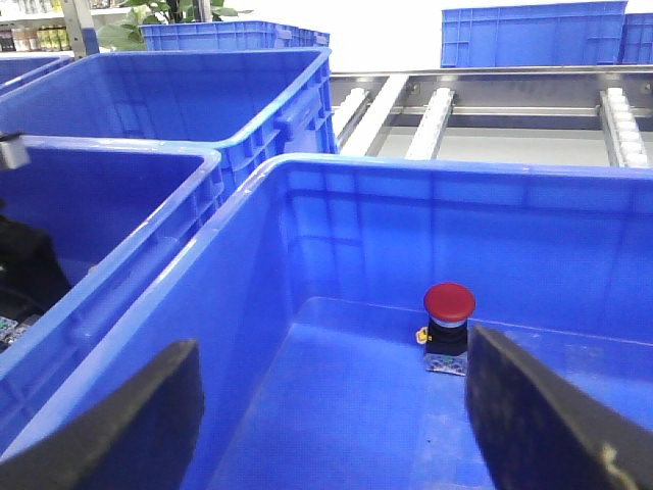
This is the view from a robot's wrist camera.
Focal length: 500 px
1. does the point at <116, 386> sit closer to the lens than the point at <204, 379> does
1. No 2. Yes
2
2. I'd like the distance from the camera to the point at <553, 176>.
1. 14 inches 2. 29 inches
1
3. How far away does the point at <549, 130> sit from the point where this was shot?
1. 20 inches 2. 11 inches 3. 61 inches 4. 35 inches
4
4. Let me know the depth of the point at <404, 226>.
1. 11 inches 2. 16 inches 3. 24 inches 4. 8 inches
2
